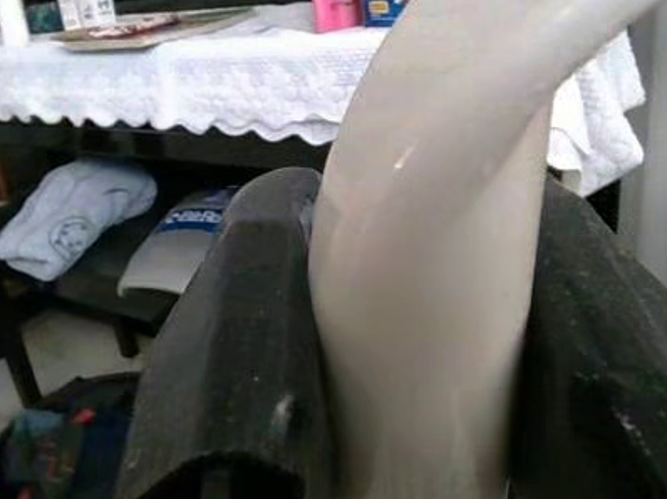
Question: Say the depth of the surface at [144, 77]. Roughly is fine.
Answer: 34in

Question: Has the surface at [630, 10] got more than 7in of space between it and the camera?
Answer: no

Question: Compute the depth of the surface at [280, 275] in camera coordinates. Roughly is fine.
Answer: 3in

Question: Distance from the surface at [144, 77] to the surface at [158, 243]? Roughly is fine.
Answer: 9in

